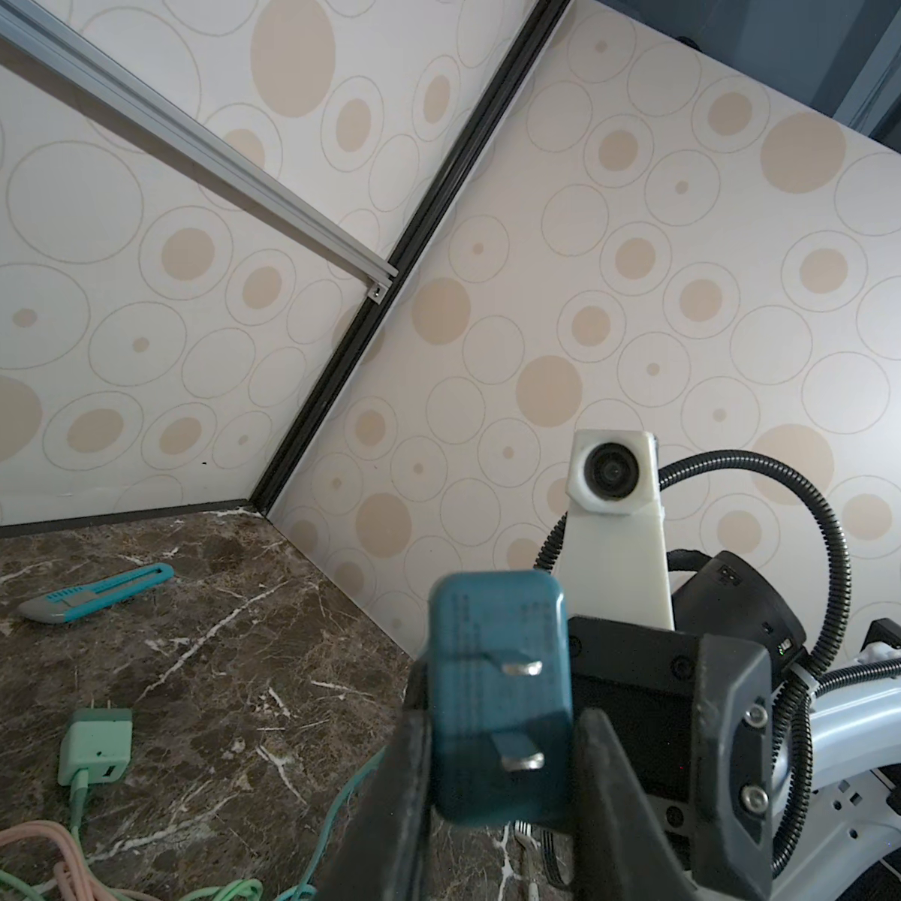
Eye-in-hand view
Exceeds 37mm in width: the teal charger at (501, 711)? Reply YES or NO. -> NO
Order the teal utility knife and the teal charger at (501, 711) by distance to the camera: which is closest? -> the teal charger
